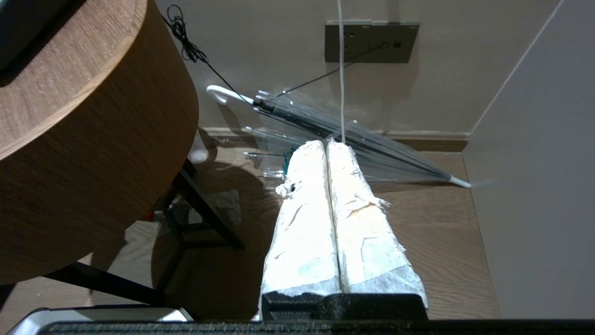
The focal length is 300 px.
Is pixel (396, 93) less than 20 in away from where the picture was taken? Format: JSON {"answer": false}
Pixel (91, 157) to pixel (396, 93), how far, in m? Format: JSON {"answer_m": 0.634}
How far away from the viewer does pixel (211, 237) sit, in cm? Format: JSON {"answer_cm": 78.4}
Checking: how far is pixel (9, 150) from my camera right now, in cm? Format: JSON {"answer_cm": 21.1}
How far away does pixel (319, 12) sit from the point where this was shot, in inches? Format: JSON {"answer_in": 21.5}
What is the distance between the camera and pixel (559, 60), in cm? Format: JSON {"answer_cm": 49.2}
